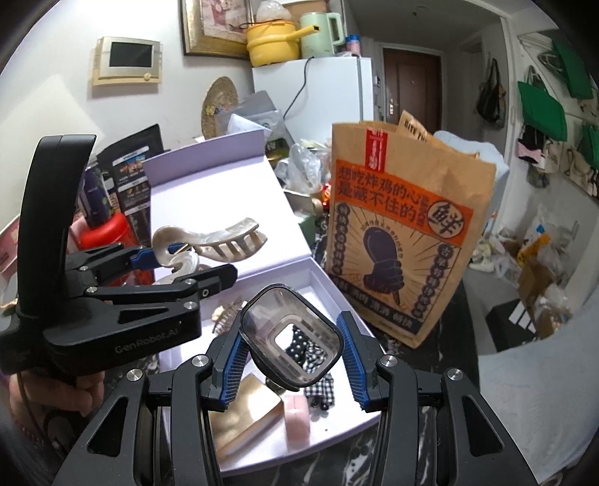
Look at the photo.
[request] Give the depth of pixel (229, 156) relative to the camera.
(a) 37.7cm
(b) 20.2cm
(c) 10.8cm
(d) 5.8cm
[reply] a
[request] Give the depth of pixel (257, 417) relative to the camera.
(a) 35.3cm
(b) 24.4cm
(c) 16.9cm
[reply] c
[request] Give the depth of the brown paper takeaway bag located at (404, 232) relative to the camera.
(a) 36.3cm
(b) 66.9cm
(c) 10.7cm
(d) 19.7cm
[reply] d
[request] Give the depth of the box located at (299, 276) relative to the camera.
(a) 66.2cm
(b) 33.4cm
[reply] b
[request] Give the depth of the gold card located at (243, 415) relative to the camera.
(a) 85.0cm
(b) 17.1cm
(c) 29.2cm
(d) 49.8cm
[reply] b
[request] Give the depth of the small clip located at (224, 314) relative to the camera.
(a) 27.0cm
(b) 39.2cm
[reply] a
